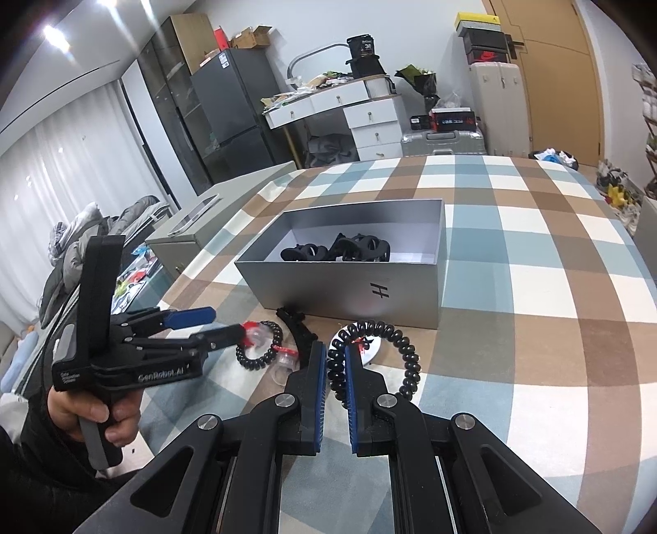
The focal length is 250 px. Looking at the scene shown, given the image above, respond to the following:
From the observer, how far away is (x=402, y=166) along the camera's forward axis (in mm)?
485

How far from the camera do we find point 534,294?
0.173 metres

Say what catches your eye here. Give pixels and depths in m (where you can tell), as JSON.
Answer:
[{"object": "black bead bracelet", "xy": [258, 345]}, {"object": "black coiled hair tie", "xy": [382, 348]}, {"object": "black clip", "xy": [300, 333], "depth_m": 0.212}, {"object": "grey box", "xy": [352, 287], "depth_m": 0.189}]

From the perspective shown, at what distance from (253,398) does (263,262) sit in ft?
0.382

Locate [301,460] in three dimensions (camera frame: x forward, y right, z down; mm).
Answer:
(139, -24, 117)

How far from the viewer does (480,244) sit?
0.240m

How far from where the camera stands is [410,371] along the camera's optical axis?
12.6cm

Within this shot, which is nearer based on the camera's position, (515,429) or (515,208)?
(515,429)

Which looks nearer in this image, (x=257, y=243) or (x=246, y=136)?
(x=257, y=243)

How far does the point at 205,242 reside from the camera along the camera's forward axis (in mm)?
453

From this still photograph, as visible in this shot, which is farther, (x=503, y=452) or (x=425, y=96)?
(x=425, y=96)

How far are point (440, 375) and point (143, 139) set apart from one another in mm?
3560

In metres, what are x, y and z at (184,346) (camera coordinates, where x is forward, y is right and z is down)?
(0.159, -0.112, 0.045)

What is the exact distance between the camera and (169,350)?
150 millimetres

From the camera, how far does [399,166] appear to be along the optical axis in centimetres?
49.2

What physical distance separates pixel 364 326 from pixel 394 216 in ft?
0.468

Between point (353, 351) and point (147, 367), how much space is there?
0.433 feet

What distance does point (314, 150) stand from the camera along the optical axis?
1812 millimetres
